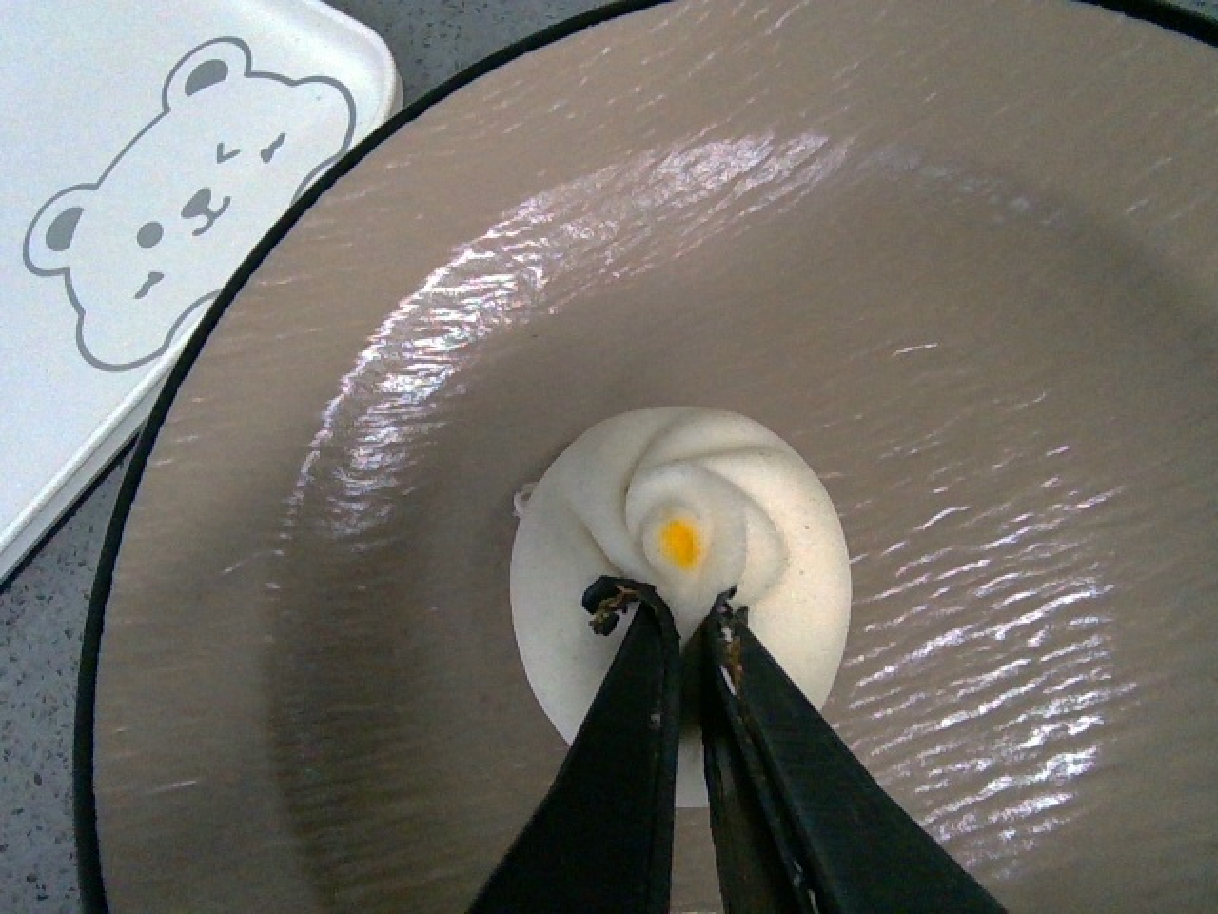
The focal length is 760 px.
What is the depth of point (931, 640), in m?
0.120
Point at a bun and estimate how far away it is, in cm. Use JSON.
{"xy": [762, 516], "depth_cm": 10.5}
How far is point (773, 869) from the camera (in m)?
0.069
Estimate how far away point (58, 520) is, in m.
0.212
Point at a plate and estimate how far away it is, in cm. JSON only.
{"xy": [383, 574], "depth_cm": 14.9}
